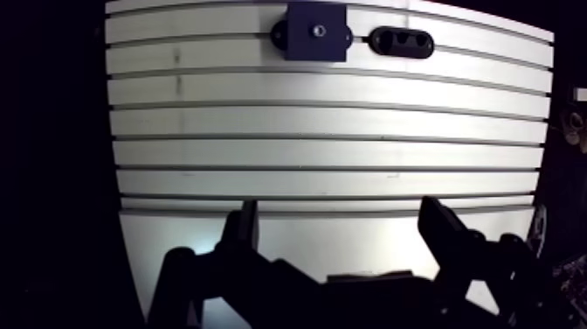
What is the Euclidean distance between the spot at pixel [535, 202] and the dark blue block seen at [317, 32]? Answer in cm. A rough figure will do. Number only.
57
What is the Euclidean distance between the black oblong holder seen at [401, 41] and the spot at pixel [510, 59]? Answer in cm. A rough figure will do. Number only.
24
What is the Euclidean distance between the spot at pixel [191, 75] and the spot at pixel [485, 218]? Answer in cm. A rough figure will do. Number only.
57
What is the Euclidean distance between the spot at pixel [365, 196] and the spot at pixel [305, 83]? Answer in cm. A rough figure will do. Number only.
21
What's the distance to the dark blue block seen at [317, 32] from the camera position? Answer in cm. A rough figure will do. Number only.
39
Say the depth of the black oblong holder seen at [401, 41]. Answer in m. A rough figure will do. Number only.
0.43
